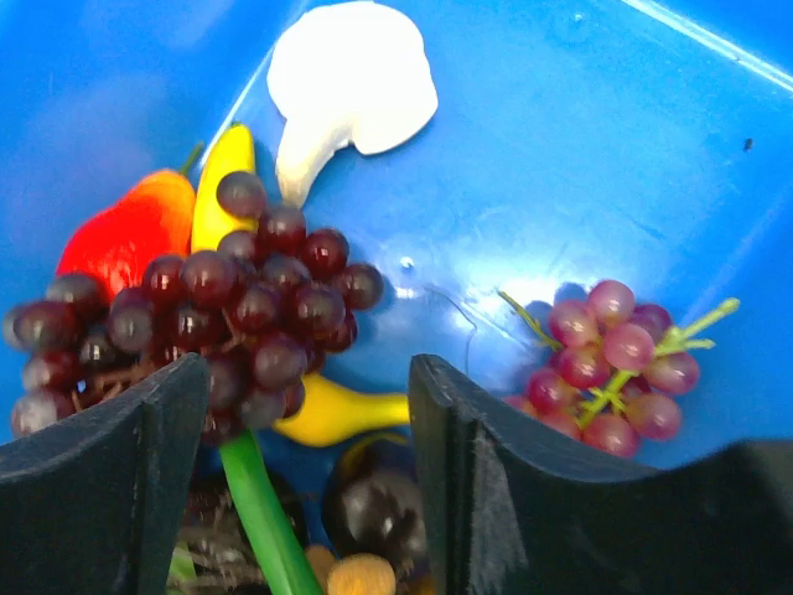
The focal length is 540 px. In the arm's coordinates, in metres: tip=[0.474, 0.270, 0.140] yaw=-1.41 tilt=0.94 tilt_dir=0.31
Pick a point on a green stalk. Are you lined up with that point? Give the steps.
Green stalk: pixel (258, 508)
Where the gripper would land if it went straight down: (344, 354)
Offset right in the image ≈ -0.030 m
Offset up in the image ≈ -0.057 m
Image right, in the arm's axes = (cos(yaw), sin(yaw)) = (cos(-1.41), sin(-1.41)) = (0.160, -0.987)
Image up, in the arm's axes = (-sin(yaw), cos(yaw)) = (0.987, 0.160)
Move = offset right · image right + offset up · image up = -0.030 · (0.160, -0.987) + (-0.057) · (0.987, 0.160) = (-0.061, 0.020) m
Target = tip + move = (0.474, 0.270) + (-0.061, 0.020) = (0.413, 0.290) m
Distance to move = √((-0.061)² + 0.020²) = 0.064 m
Lined up (within 0.02 m)? 0.064 ≥ 0.02, so no
